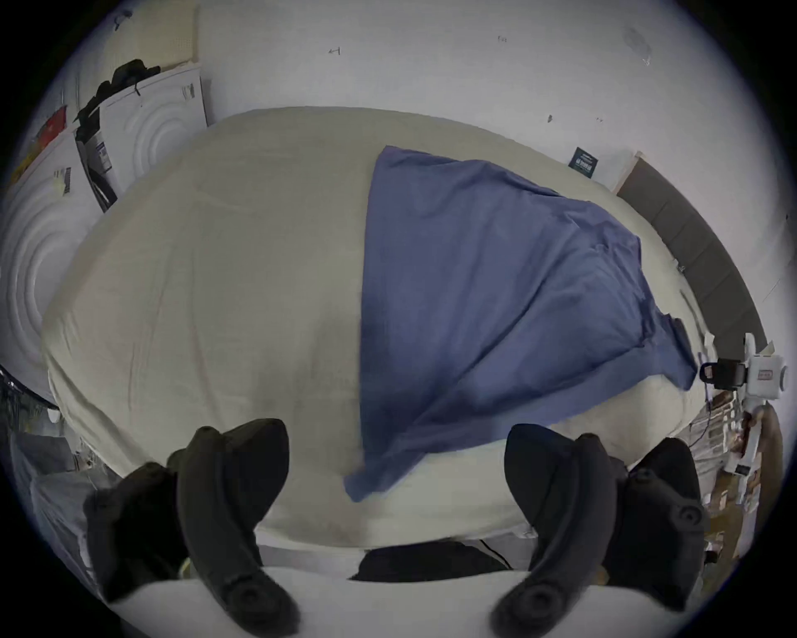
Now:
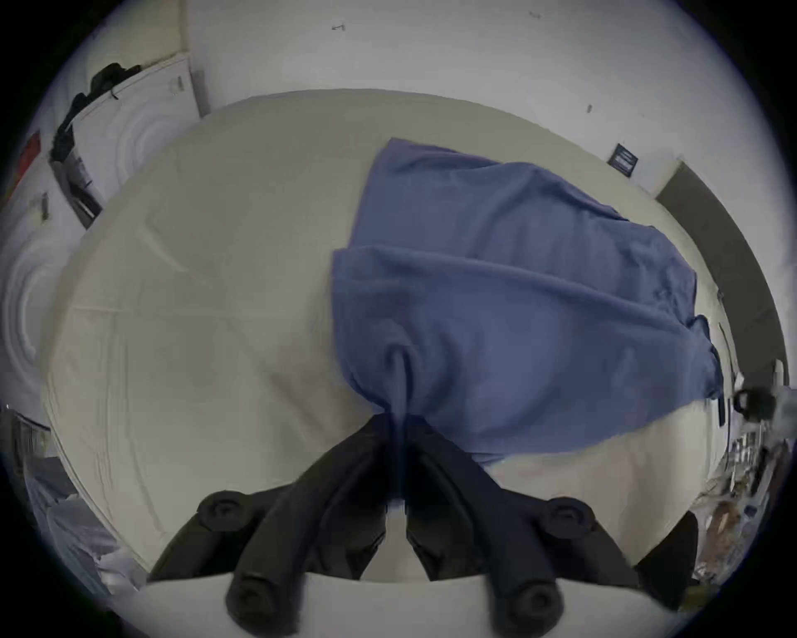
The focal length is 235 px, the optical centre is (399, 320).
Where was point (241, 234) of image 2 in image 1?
[295, 193]
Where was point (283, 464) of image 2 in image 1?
[337, 294]
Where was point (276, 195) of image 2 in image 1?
[315, 176]
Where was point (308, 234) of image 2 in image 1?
[342, 195]
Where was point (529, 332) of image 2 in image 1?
[478, 243]
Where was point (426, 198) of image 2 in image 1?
[413, 180]
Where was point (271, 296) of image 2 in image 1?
[325, 221]
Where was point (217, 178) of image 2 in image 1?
[260, 164]
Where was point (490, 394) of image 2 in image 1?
[457, 266]
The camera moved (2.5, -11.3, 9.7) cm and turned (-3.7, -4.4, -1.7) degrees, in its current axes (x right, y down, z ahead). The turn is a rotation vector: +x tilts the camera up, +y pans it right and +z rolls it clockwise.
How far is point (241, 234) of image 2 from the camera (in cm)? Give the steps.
In image 1: (295, 193)
Lens distortion: too large to triangulate
Depth ≈ 16.6 cm
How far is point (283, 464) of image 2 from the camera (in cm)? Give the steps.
In image 1: (337, 294)
Lens distortion: too large to triangulate
Depth ≈ 10.2 cm
